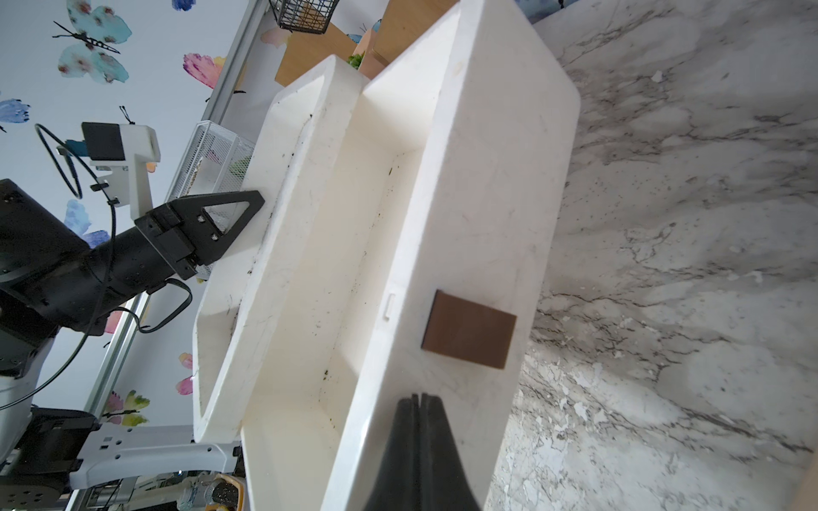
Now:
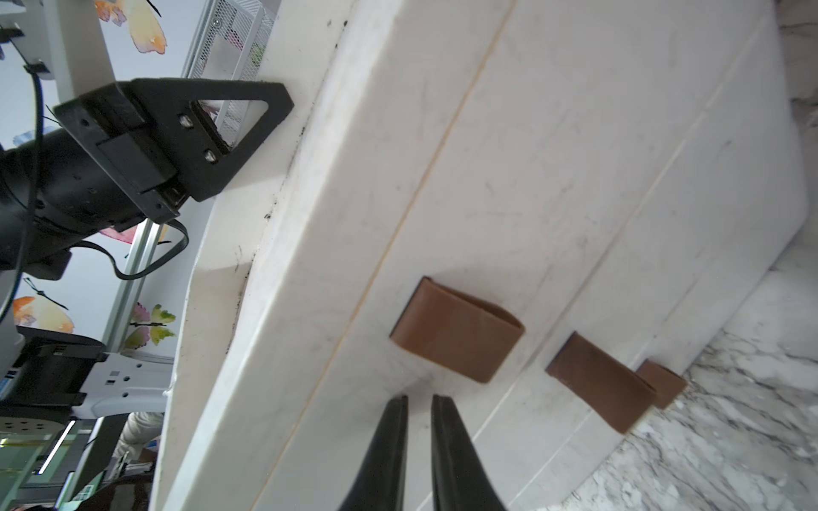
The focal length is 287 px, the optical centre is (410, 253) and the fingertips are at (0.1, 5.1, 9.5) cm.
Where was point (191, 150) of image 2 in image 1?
[204, 234]
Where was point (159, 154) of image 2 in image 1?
[186, 239]
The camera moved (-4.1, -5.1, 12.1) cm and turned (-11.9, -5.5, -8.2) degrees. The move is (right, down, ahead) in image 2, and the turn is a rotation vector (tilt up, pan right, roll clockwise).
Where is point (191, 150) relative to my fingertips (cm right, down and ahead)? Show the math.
Match in image 1: (204, 234)
Lens distortion: small
Without the rotation = (204, 234) rotated by (11.9, 5.5, 8.2) degrees = (244, 148)
Shift in x = 244 - 191 = 53 px
Pixels from centre = 244 - 410 = -166 px
Depth = (focal length * move right - pixels from centre * move ahead) / shift = (287 * (-4.1) - (-166) * 12.1) / 53 = (-1176.7 - (-2008.6)) / 53 = 831.9 / 53 = 15.7 cm
Right of the camera ~ -12.1 cm
Down from the camera ~ -5.3 cm
Offset = (right, down, depth) - fingertips = (-12.1, -5.3, 15.7) - (0.1, 5.1, 9.5) = (-12.2, -10.4, 6.2) cm
Between the fingers? no
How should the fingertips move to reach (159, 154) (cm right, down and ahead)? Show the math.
Match in image 1: (186, 239)
Lens distortion: small
Without the rotation = (186, 239) rotated by (11.9, 5.5, 8.2) degrees = (227, 151)
Shift in x = 227 - 159 = 68 px
Pixels from centre = 227 - 410 = -183 px
Depth = (focal length * move right - pixels from centre * move ahead) / shift = (287 * (-4.1) - (-183) * 12.1) / 68 = (-1176.7 - (-2214.3)) / 68 = 1037.6 / 68 = 15.3 cm
Right of the camera ~ -13.5 cm
Down from the camera ~ -5.0 cm
Offset = (right, down, depth) - fingertips = (-13.5, -5.0, 15.3) - (0.1, 5.1, 9.5) = (-13.6, -10.1, 5.8) cm
Between the fingers? no
